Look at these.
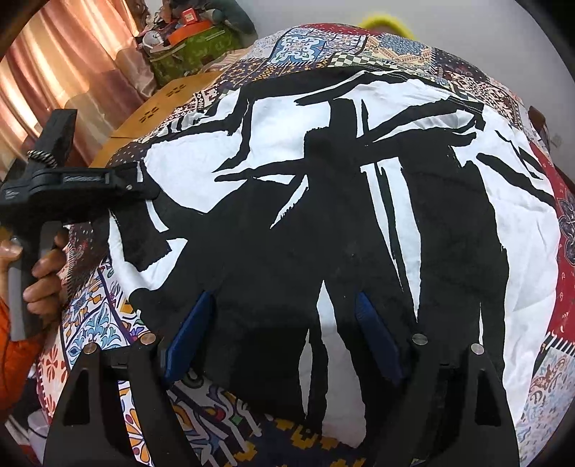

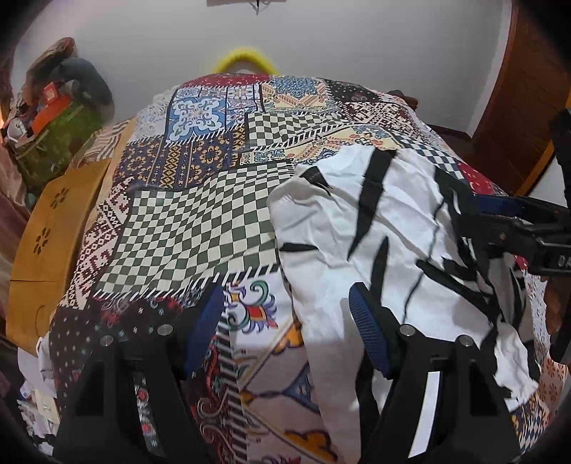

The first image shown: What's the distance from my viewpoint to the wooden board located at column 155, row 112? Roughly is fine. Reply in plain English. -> It's 0.53 m away.
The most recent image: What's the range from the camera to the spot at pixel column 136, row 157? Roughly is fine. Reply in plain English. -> Around 0.34 m.
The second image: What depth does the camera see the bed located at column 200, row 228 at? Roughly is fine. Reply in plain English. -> The depth is 0.25 m.
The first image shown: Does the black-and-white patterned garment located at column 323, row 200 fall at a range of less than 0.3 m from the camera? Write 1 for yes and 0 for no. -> 1
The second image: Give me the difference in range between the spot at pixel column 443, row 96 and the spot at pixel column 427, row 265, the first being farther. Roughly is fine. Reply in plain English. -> About 1.09 m further away.
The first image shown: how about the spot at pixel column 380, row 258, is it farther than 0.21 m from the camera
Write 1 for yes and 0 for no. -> 0
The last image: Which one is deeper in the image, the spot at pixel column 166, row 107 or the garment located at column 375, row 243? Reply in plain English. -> The spot at pixel column 166, row 107 sits farther back.
